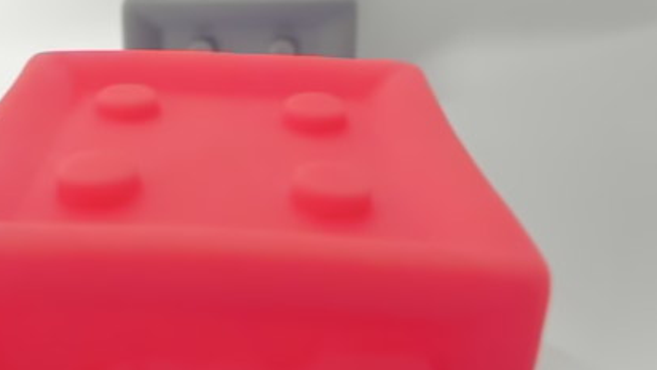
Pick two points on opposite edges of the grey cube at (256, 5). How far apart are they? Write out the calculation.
True size ≈ 5.3 cm
Opposite edges: (125, 1), (356, 9)
Apparent size = √((356 − 125)² + (9 − 1)²) = 231 px
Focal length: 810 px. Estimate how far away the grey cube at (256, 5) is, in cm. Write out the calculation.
Depth = focal length × true size ÷ apparent size = 810 × 5.3 ÷ 231 = 18.6 cm
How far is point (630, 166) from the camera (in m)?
0.255
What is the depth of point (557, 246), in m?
0.263
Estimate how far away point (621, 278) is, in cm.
26.7
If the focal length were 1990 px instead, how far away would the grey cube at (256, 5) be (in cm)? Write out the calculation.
Depth = focal length × true size ÷ apparent size = 1990 × 5.3 ÷ 231 = 45.7 cm
